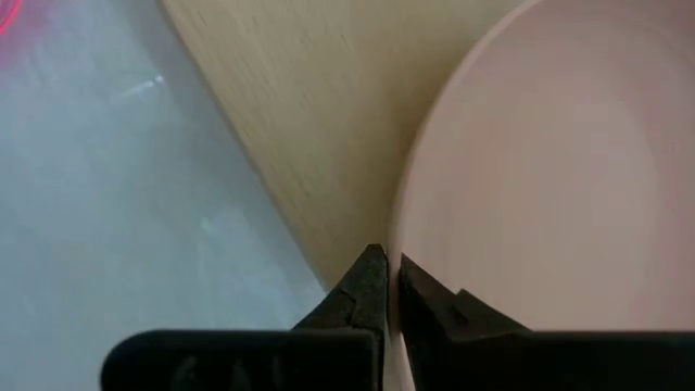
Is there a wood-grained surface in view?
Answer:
Yes, a light wood-grained surface is visible.
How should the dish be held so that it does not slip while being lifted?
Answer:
Grip the rim firmly and keep it level.
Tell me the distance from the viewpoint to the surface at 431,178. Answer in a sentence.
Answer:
The distance between the lens and the surface at 431,178 is 115 mm.
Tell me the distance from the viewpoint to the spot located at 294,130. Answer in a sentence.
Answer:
Along the camera's viewing axis, the spot located at 294,130 is 109 mm out.
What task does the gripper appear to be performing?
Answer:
The gripper appears to be grasping a pink dish by its rim.
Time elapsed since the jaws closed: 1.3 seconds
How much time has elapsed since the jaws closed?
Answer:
1.3 seconds
